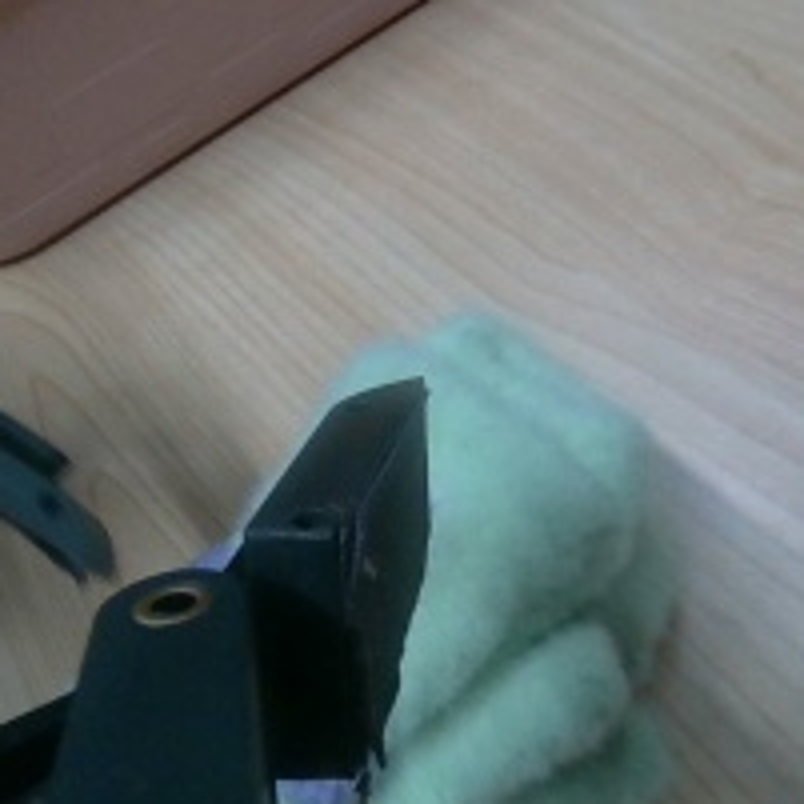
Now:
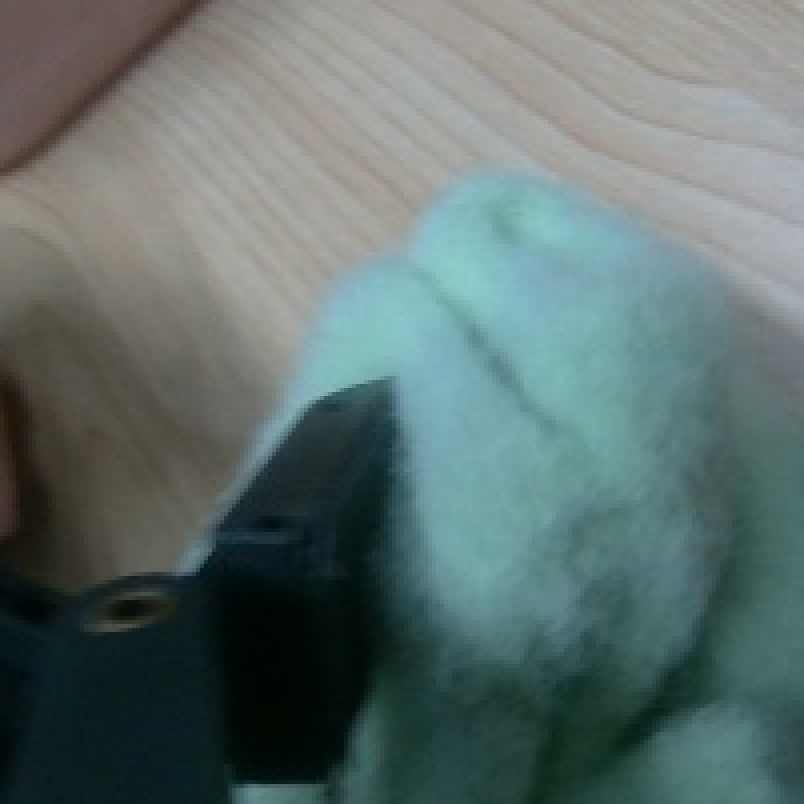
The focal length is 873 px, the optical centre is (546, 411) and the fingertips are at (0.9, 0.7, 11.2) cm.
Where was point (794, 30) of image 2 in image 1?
[633, 243]
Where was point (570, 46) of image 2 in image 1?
[485, 232]
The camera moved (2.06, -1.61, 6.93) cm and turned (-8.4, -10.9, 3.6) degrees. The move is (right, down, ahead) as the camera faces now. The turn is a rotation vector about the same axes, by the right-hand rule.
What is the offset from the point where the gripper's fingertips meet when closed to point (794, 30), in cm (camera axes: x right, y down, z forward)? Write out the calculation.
Same point in image 1: (633, 243)
Lens distortion: small
With the camera's turn undone = (633, 243) rotated by (8.4, 10.9, -3.6) degrees = (798, 85)
Shift in y = 85 - 30 = 55 px
Pixels from centre = 85 - 411 = -326 px
Depth = (focal length * move down - pixels from centre * move ahead) / shift = (873 * (-1.61) - (-326) * 6.93) / 55 = (-1405.53 - (-2259.18)) / 55 = 853.65 / 55 = 15.5 cm
Right of the camera = (x - centre x) * depth / focal length = (794 - 546) * 15.5 / 873 = 4.4 cm
Down from the camera = (y - centre y) * depth / focal length = (30 - 411) * 15.5 / 873 = -6.8 cm
Offset = (right, down, depth) - fingertips = (4.4, -6.8, 15.5) - (0.9, 0.7, 11.2) = (3.5, -7.5, 4.3) cm
Between the fingers? no
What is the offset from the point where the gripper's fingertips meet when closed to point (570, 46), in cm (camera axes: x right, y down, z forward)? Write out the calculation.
Same point in image 1: (485, 232)
Lens distortion: small
With the camera's turn undone = (485, 232) rotated by (8.4, 10.9, -3.6) degrees = (637, 91)
Shift in x = 637 - 570 = 67 px
Pixels from centre = 637 - 546 = 91 px
Depth = (focal length * move right - pixels from centre * move ahead) / shift = (873 * 2.06 - 91 * 6.93) / 67 = (1798.38 - 630.63) / 67 = 1167.75 / 67 = 17.4 cm
Right of the camera = (x - centre x) * depth / focal length = (570 - 546) * 17.4 / 873 = 0.5 cm
Down from the camera = (y - centre y) * depth / focal length = (46 - 411) * 17.4 / 873 = -7.3 cm
Offset = (right, down, depth) - fingertips = (0.5, -7.3, 17.4) - (0.9, 0.7, 11.2) = (-0.4, -8.0, 6.2) cm
Between the fingers? no
